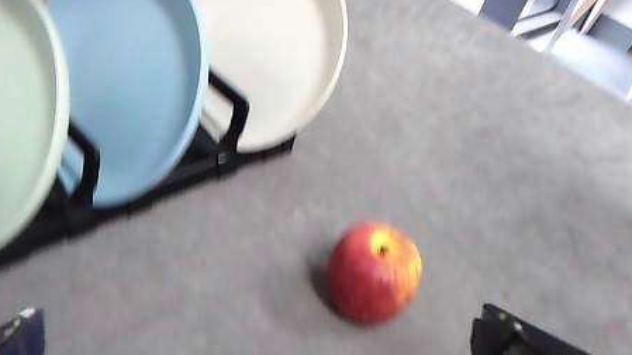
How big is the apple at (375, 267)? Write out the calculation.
True size ≈ 7.7 cm
Edge pixels: (345, 314), (399, 232)
Apparent size = √((399 − 345)² + (314 − 232)²) = 98 px
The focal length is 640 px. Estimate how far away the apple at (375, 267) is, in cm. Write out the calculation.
Distance = focal length × true size / apparent size = 640 × 7.7 / 98 = 50.3 cm
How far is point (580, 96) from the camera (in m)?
0.886
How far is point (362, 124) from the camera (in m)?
0.719
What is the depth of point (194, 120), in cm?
45.8
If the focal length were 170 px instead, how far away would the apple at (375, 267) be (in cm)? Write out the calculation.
Distance = focal length × true size / apparent size = 170 × 7.7 / 98 = 13.4 cm
